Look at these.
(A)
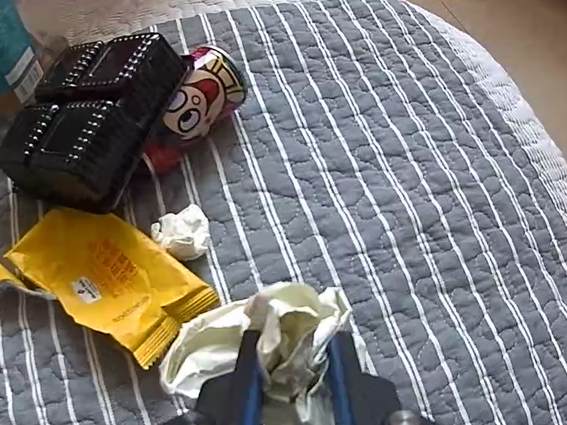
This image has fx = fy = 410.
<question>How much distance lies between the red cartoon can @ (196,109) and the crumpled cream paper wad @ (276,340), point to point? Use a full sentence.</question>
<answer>A string stretched from the red cartoon can @ (196,109) to the crumpled cream paper wad @ (276,340) would measure 175 millimetres.</answer>
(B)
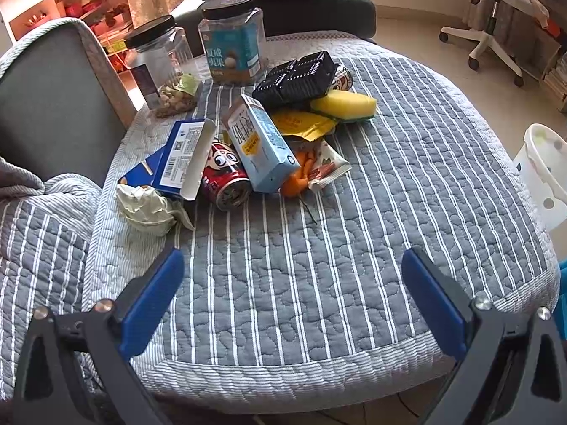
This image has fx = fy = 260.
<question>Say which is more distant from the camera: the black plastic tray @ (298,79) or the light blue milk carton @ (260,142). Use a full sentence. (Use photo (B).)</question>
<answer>Of the black plastic tray @ (298,79) and the light blue milk carton @ (260,142), the one with the larger depth is the black plastic tray.</answer>
